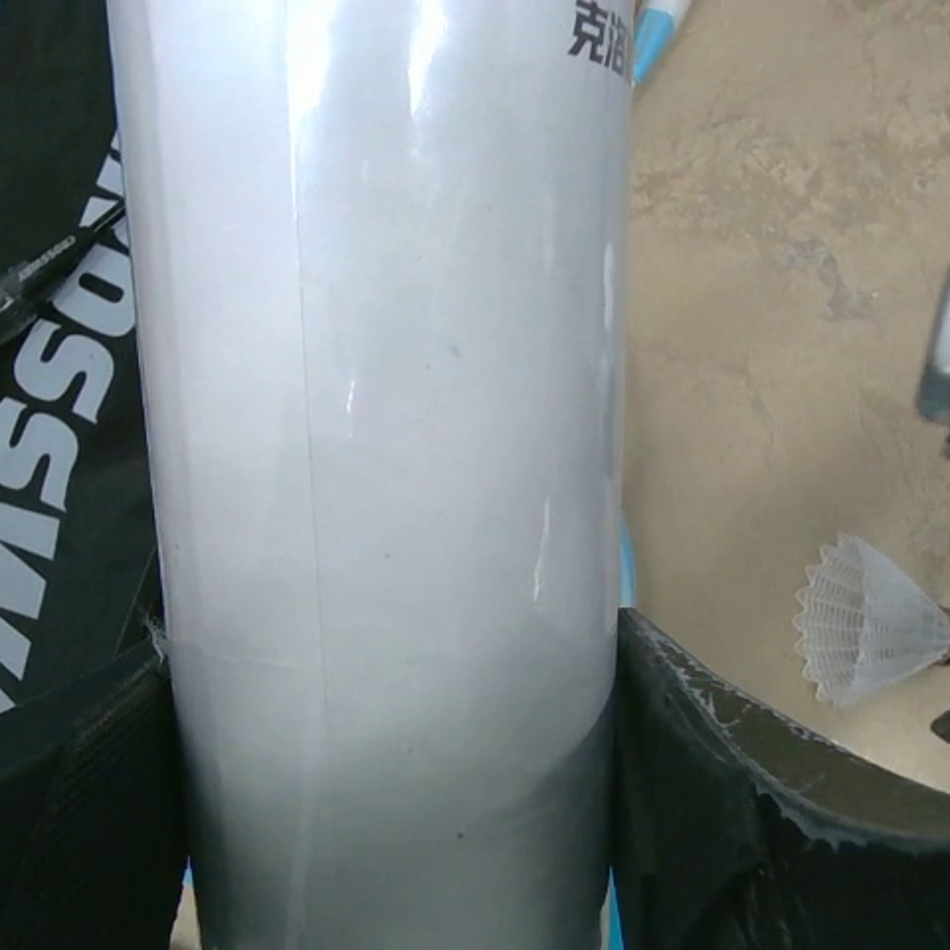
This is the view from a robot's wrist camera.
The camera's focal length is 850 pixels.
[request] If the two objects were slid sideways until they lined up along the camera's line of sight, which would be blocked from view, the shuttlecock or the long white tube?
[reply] the shuttlecock
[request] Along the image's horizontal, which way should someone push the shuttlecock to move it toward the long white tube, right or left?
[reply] left
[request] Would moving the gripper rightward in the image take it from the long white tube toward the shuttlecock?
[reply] yes
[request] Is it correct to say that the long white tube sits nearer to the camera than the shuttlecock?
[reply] yes
